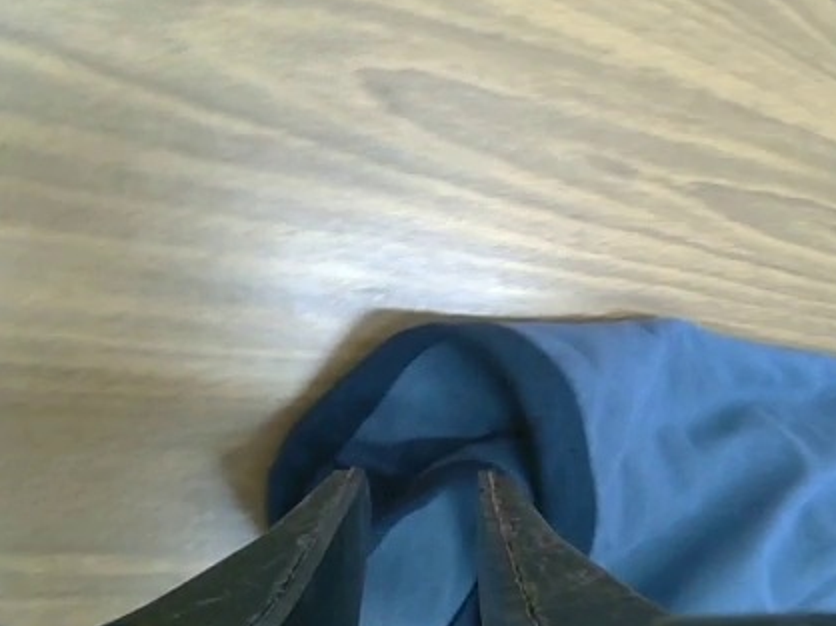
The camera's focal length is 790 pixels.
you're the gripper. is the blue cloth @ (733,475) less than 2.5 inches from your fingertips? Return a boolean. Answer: False
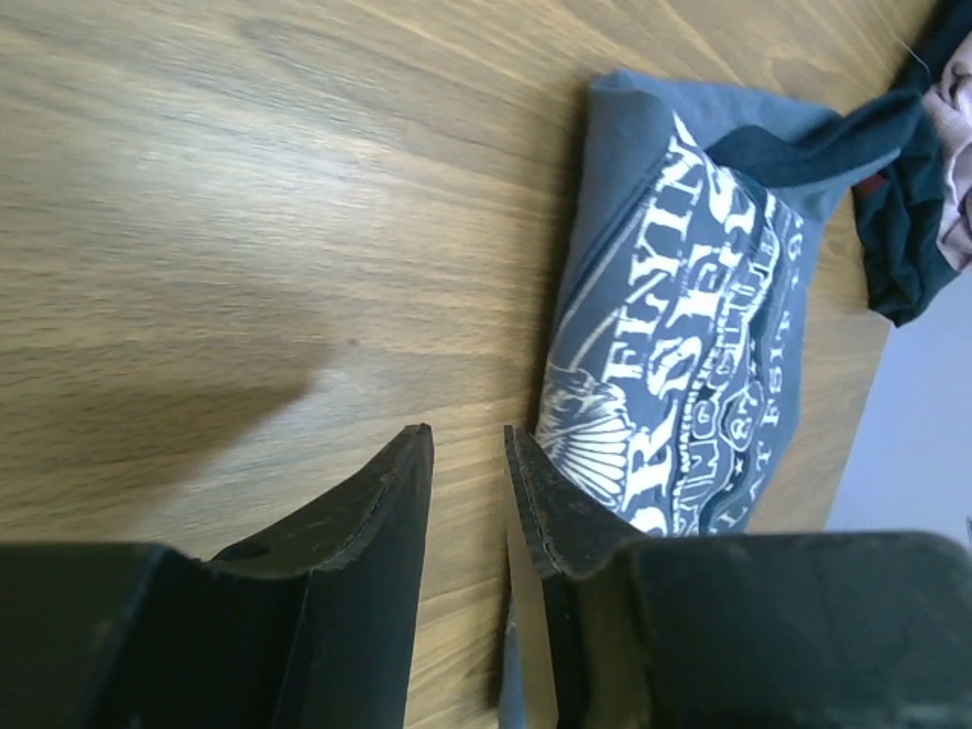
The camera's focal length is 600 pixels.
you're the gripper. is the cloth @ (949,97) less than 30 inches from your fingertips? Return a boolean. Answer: True
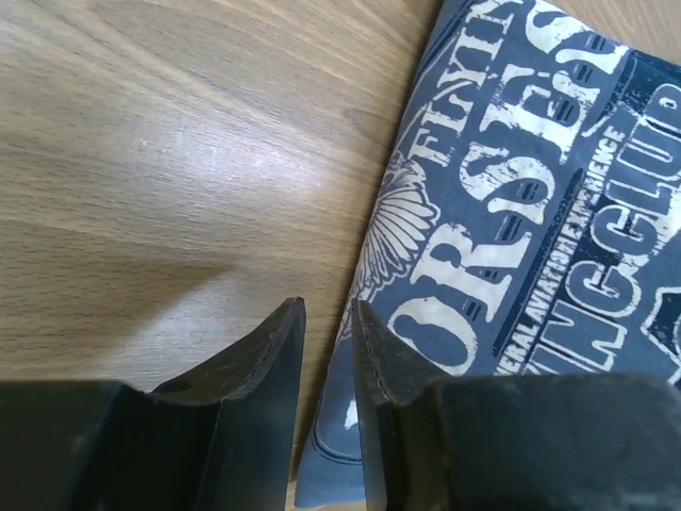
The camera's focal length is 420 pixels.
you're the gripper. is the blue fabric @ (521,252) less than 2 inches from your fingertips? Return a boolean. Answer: False
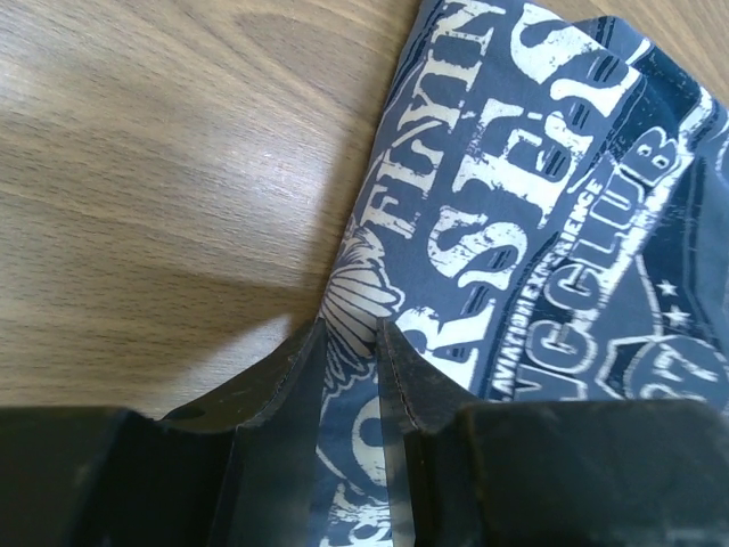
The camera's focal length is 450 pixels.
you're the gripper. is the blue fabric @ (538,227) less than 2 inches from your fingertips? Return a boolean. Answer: False
